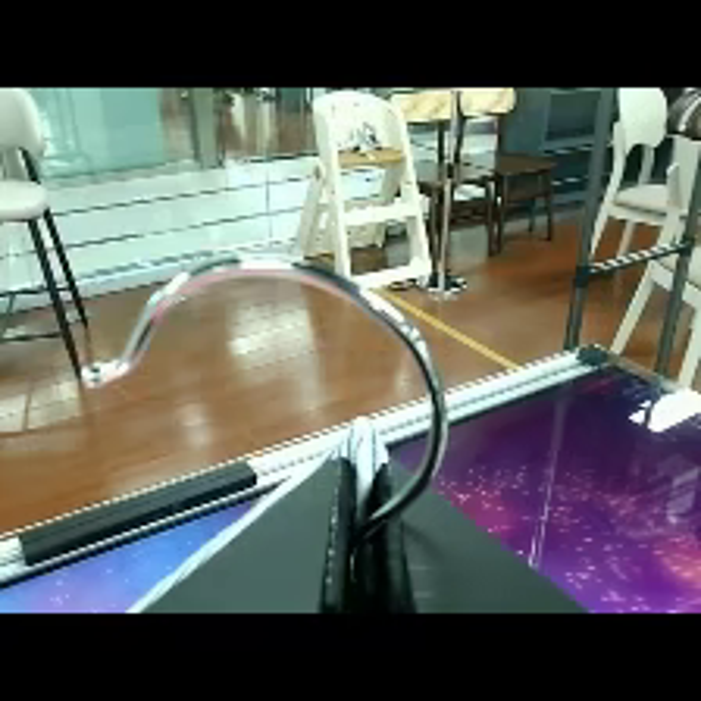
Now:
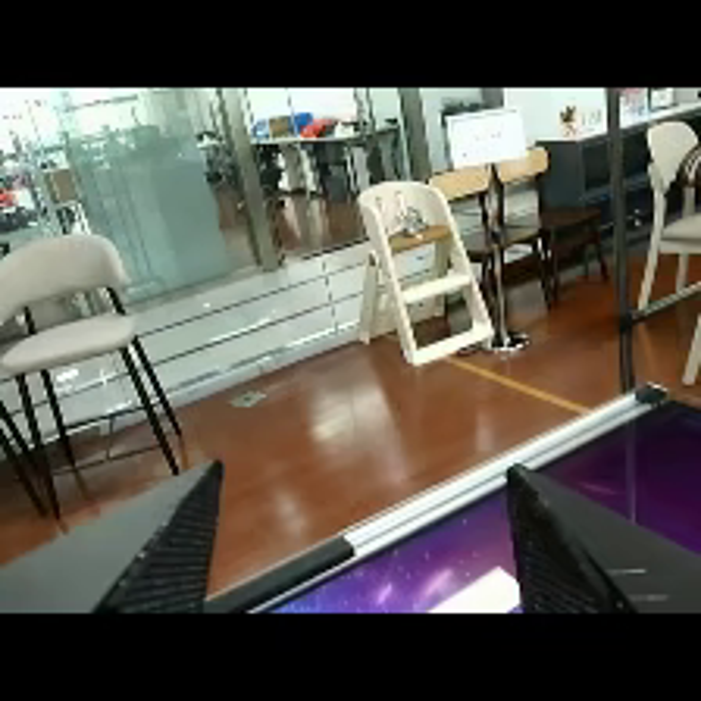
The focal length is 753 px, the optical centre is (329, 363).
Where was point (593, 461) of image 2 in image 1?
[524, 418]
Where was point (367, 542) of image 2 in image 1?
[271, 472]
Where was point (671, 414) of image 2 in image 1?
[610, 379]
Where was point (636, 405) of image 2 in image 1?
[576, 365]
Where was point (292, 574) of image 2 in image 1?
[181, 496]
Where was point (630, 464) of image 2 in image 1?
[563, 426]
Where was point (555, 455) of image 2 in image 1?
[485, 405]
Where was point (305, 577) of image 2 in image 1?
[195, 502]
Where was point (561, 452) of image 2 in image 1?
[492, 403]
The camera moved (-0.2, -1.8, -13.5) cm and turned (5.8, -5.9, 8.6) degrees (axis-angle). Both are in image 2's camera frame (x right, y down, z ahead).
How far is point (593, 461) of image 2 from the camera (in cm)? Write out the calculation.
Same point in image 1: (524, 418)
Lens distortion: small
Corrected for the turn = (524, 418) rotated by (-5.8, 5.9, -8.6) degrees = (624, 461)
Shift in x = 624 − 593 = 31 px
Pixels from centre = 624 − 329 = 295 px
Depth = (focal length × move right − pixels from centre × move ahead) / shift = (753 × (-0.2) − 295 × (-13.5)) / 31 = (-150.6 − (-3982.5)) / 31 = 3831.9 / 31 = 123.6 cm
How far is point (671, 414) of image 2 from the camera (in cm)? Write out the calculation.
Same point in image 1: (610, 379)
Lens distortion: small
Corrected for the turn = (610, 379) rotated by (-5.8, 5.9, -8.6) degrees = (709, 407)
Shift in x = 709 − 671 = 38 px
Pixels from centre = 709 − 329 = 380 px
Depth = (focal length × move right − pixels from centre × move ahead) / shift = (753 × (-0.2) − 380 × (-13.5)) / 38 = (-150.6 − (-5130)) / 38 = 4979.4 / 38 = 131.0 cm
